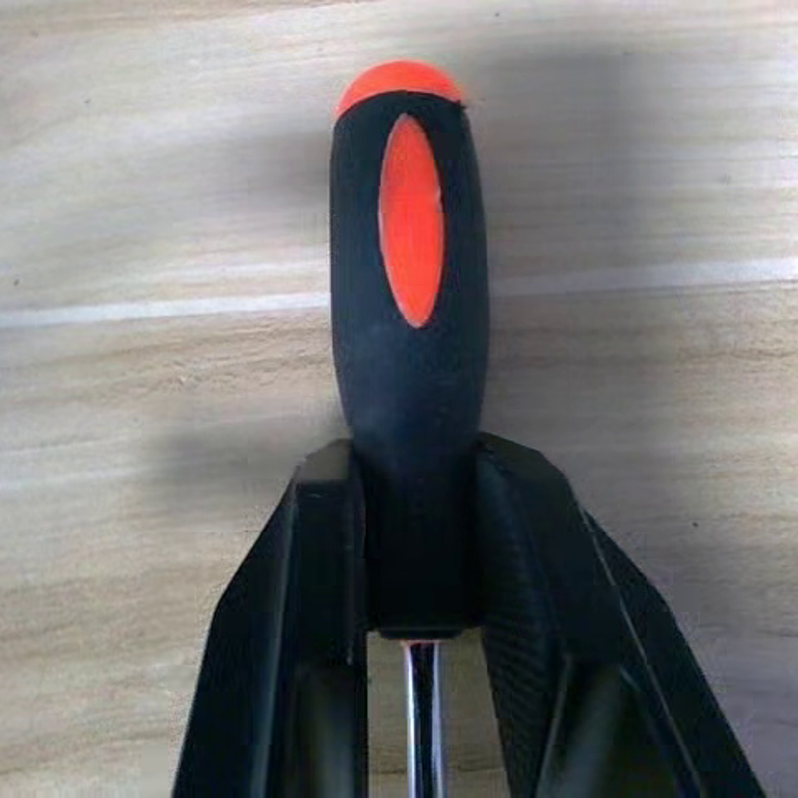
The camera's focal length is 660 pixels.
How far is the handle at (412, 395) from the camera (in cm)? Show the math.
True size ≈ 8.3 cm
Endpoints: (400, 62), (422, 631)
Apparent size = √((422 - 400)² + (631 - 62)²) = 569 px
Distance from the camera = focal length × true size / apparent size = 660 × 8.3 / 569 = 9.6 cm
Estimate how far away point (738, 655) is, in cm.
9.4
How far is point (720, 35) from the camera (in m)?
0.121
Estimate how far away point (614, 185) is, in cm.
11.5
